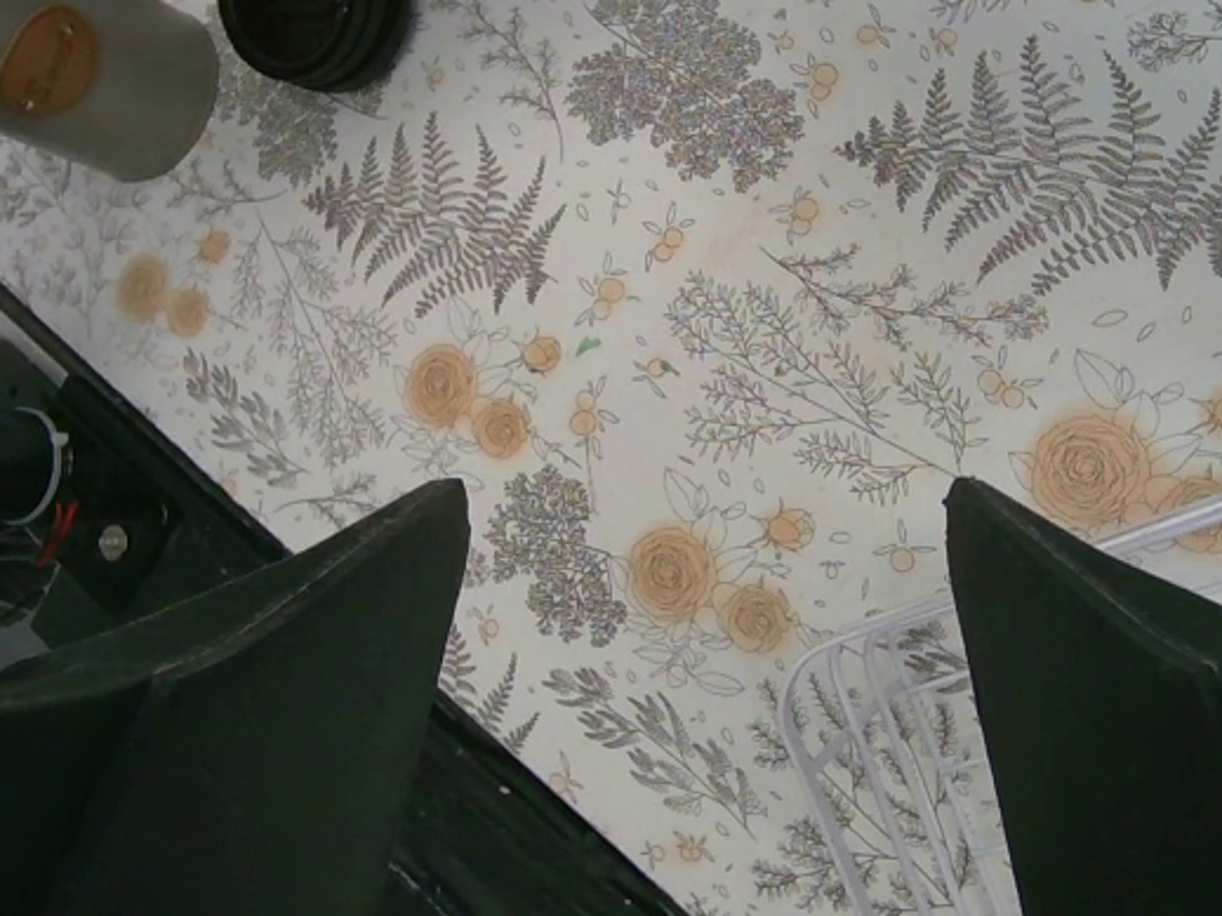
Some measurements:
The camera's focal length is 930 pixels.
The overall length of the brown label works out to 0.055m.
